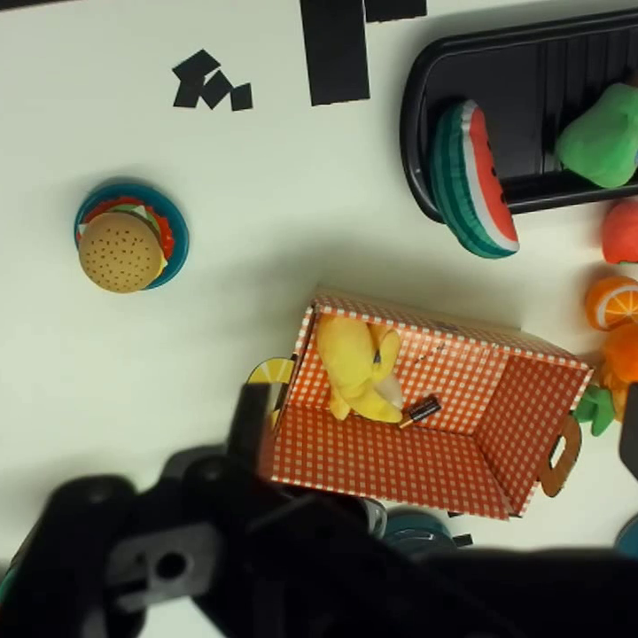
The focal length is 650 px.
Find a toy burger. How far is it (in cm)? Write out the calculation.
Position in the image: (132, 233)
Endpoints: (76, 245), (186, 227)
Size in pixels = sqrt((186 - 76)^2 + (245 - 227)^2) = 111 px
Actual size ≈ 9.5 cm
Distance from the camera = focal length * actual size / size in pixels = 650 * 9.5 / 111 = 55.6 cm
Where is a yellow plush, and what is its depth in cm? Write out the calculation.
Position in the image: (356, 346)
Endpoints: (325, 369), (392, 367)
Size in pixels = sqrt((392 - 325)^2 + (369 - 367)^2) = 67 px
Actual size ≈ 6.3 cm
Distance from the camera = focal length * actual size / size in pixels = 650 * 6.3 / 67 = 61.1 cm
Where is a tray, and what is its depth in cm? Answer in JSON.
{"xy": [533, 69], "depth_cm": 54.8}
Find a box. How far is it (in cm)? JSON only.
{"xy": [462, 463], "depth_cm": 67.9}
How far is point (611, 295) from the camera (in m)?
0.610
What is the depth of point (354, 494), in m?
0.613
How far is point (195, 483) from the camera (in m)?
0.111
